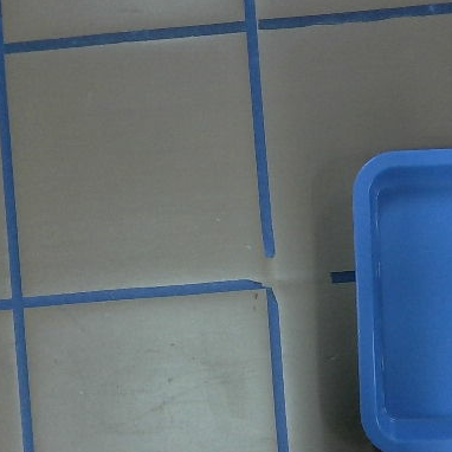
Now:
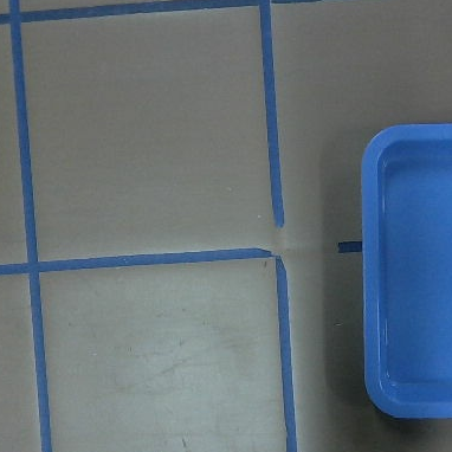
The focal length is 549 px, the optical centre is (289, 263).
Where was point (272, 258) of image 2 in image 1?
[263, 290]
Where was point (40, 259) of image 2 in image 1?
[25, 295]
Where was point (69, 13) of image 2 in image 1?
[53, 44]
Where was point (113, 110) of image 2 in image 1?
[98, 141]
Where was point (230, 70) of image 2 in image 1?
[217, 98]
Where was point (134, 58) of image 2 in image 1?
[119, 88]
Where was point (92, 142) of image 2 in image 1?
[77, 174]
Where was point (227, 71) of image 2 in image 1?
[215, 99]
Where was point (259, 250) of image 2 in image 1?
[250, 282]
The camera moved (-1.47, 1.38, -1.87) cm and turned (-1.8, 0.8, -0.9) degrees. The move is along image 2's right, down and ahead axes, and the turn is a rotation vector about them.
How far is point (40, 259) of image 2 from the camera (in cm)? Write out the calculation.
In image 1: (25, 295)
Lens distortion: small
Corrected for the turn = (25, 295) rotated by (1.8, -0.8, 0.9) degrees = (15, 274)
Disparity in x = 15 - 40 = -25 px
Pixels from centre = 15 - 289 = -274 px
Depth = (focal length * move right - pixels from centre * move ahead) / disparity = (549 * (-1.47) - (-274) * (-1.87)) / (-25) = (-807.03 - 512.38) / (-25) = -1319.41 / (-25) = 52.8 cm
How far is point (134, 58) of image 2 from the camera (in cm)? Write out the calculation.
In image 1: (119, 88)
Lens distortion: small
Corrected for the turn = (119, 88) rotated by (1.8, -0.8, 0.9) degrees = (112, 65)
Disparity in x = 112 - 134 = -22 px
Pixels from centre = 112 - 289 = -177 px
Depth = (focal length * move right - pixels from centre * move ahead) / disparity = (549 * (-1.47) - (-177) * (-1.87)) / (-22) = (-807.03 - 330.99) / (-22) = -1138.02 / (-22) = 51.7 cm
